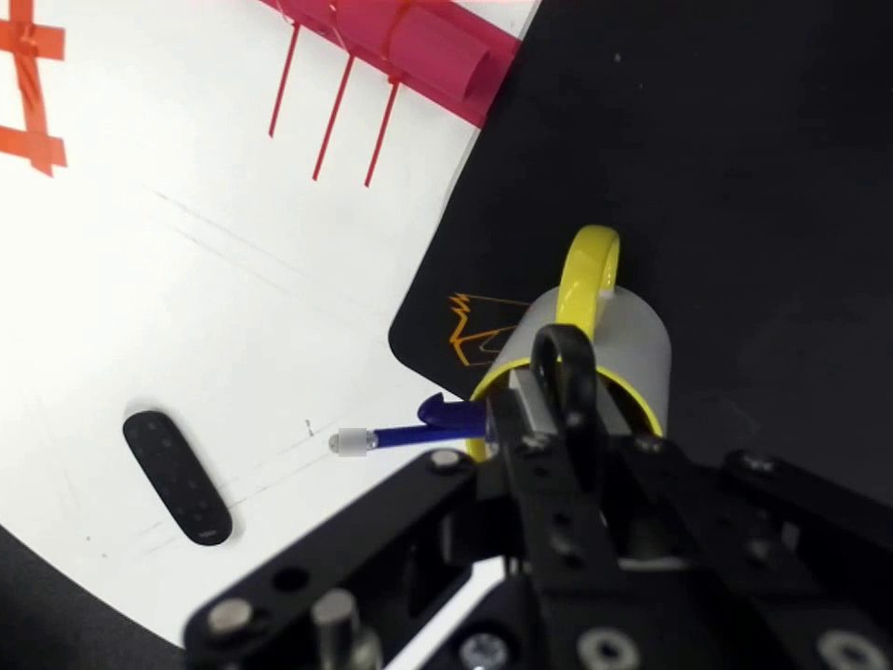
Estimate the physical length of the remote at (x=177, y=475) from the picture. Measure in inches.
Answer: 5
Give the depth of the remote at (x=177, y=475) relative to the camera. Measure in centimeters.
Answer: 47
